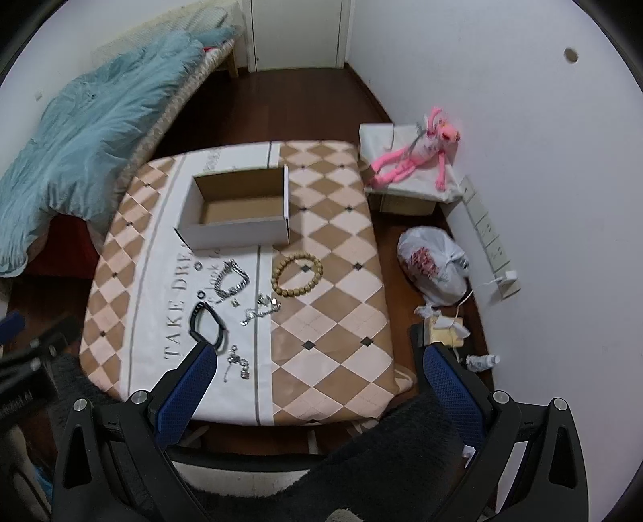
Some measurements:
The depth of the pink plush toy at (418, 157) is 32.7 inches.
The depth of the power strip at (486, 228) is 26.6 inches.
The depth of the checkered tablecloth at (333, 290) is 14.9 inches.
The depth of the empty white cardboard box at (239, 209) is 17.2 inches.
The depth of the white plastic bag at (434, 265) is 27.7 inches.
